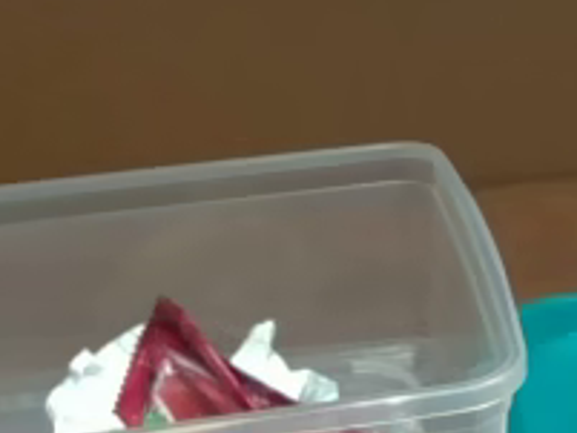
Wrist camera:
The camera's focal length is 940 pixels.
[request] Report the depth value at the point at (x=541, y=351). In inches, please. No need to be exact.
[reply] Depth: 17 in.
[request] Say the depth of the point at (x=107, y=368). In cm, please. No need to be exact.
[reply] It's 35 cm away.
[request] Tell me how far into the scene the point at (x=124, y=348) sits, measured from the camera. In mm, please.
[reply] I'd estimate 356 mm.
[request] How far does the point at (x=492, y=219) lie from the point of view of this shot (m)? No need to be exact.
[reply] Depth: 0.57 m.
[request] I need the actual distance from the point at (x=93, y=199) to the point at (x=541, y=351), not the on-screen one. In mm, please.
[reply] The distance is about 210 mm.
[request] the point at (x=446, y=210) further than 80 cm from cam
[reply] no
